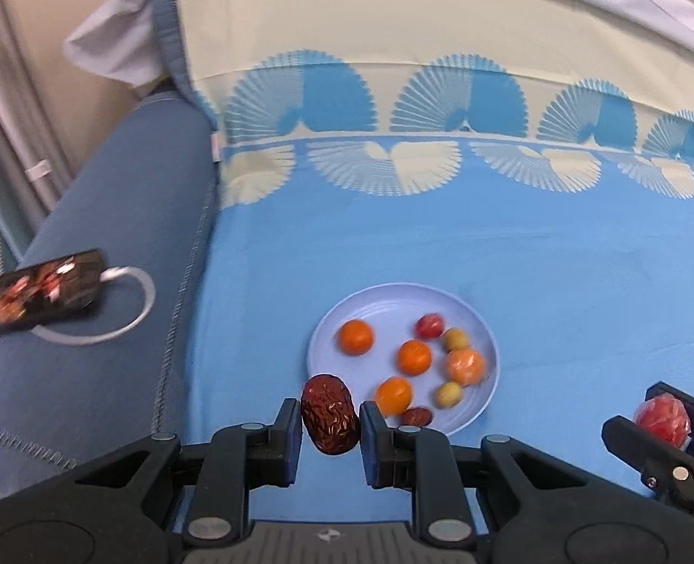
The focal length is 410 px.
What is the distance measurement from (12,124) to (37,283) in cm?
54.6

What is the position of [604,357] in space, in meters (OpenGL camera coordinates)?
(0.316, -0.086, -0.420)

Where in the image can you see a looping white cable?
[150,292]

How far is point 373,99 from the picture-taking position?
685 mm

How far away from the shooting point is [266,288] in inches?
20.67

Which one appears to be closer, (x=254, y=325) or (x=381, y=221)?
(x=254, y=325)

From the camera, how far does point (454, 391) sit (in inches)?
15.26

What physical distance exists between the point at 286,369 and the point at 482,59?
0.635 metres

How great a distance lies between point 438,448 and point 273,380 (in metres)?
0.358

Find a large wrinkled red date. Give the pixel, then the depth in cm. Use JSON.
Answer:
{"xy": [329, 420], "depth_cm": 13.6}

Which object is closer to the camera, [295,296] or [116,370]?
[116,370]

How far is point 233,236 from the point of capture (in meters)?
0.596

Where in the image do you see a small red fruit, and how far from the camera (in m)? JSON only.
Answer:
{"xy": [429, 326], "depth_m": 0.443}

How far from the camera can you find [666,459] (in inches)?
4.51

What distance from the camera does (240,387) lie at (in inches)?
16.52

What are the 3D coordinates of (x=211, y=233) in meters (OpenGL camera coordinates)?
(-0.207, 0.077, -0.602)

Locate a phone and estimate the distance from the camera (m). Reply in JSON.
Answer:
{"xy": [36, 295], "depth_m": 0.298}

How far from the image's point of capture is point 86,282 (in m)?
0.314

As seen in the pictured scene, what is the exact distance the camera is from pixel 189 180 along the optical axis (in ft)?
1.808

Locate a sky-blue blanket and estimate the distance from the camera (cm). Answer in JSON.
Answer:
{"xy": [536, 250], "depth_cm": 55.0}

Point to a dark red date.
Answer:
(415, 417)

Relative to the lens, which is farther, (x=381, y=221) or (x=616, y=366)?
(x=381, y=221)

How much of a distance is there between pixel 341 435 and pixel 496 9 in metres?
0.763
